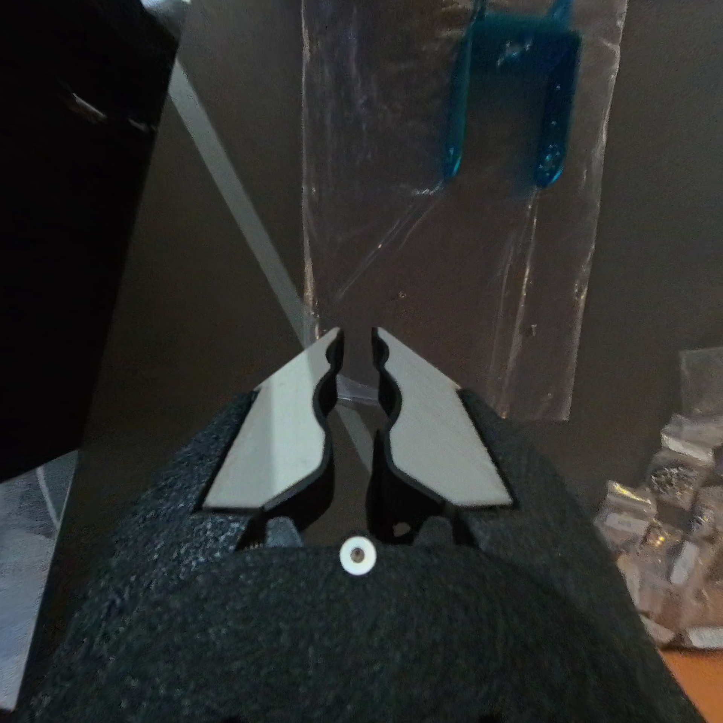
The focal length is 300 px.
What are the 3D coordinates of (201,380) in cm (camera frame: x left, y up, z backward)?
(9.8, -1.1, -18.6)

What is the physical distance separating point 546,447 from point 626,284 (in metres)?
0.115

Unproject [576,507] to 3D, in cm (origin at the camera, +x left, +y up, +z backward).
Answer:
(-4.4, -3.0, -6.2)

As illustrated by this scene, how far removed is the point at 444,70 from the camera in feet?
0.553

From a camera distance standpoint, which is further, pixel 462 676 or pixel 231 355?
pixel 231 355

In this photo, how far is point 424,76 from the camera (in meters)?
0.169

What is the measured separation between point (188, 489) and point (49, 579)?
0.241 metres

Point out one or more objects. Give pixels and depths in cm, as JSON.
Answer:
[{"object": "bag", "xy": [450, 234], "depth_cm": 18.1}, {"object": "bracket", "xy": [559, 98], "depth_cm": 16.0}]

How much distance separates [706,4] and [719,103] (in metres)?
0.052

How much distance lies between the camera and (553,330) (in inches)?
7.57

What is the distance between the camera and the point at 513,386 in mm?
197

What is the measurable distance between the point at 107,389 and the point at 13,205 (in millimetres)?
100

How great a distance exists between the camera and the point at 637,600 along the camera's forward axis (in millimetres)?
218

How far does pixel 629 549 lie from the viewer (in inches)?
8.42

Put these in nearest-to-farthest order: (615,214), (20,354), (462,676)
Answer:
(462,676) → (20,354) → (615,214)

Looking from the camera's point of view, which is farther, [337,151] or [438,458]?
[337,151]

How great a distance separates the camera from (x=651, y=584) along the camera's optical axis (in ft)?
0.715

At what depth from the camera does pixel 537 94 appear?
0.565 ft
